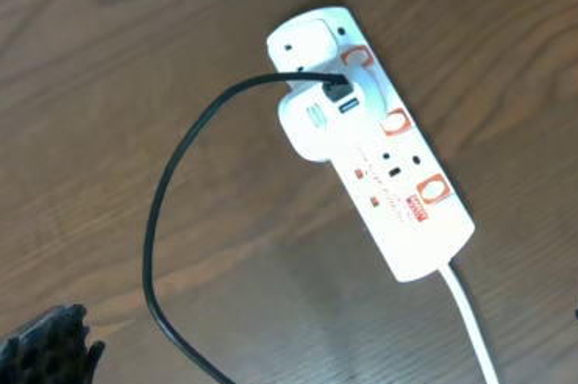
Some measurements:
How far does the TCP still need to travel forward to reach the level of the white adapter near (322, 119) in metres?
0.240 m
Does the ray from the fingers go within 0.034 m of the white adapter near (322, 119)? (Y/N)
N
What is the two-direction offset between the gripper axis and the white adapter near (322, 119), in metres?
right by 0.001 m, down by 0.050 m
